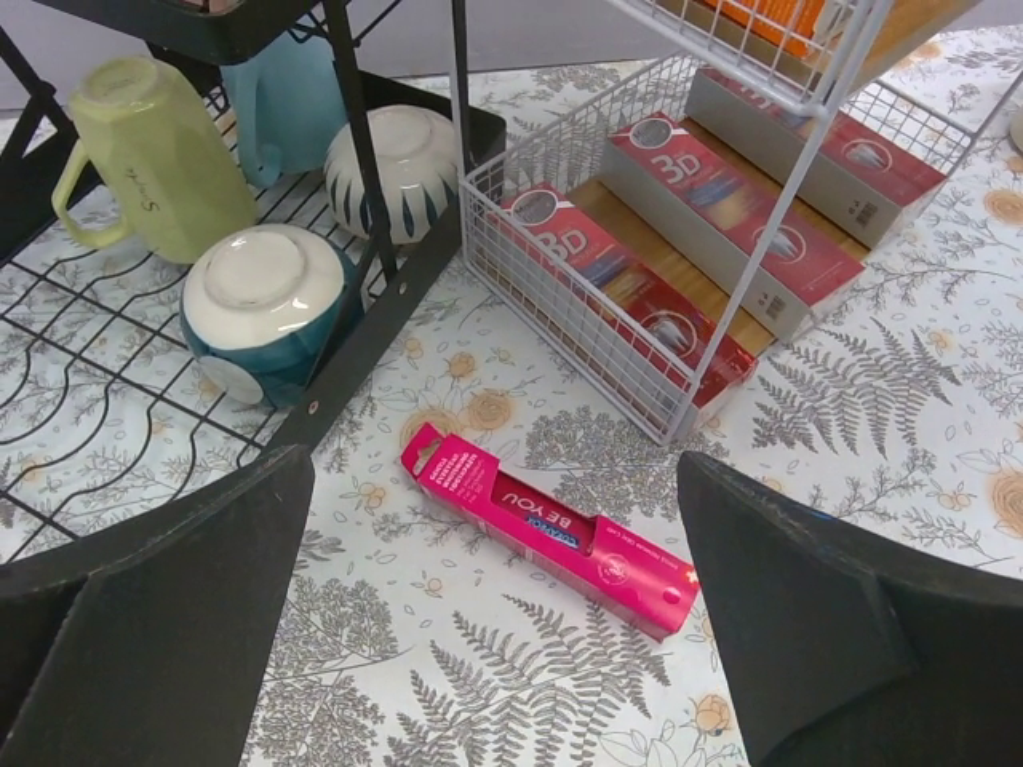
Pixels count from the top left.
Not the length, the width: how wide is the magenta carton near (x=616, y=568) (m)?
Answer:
Best guess: 0.037 m.
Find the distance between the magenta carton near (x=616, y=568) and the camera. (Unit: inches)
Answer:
Roughly 12.7 in from the viewpoint.
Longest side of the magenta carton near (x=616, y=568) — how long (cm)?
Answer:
Best guess, 17.9 cm.
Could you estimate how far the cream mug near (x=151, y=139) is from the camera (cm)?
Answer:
36.1 cm.
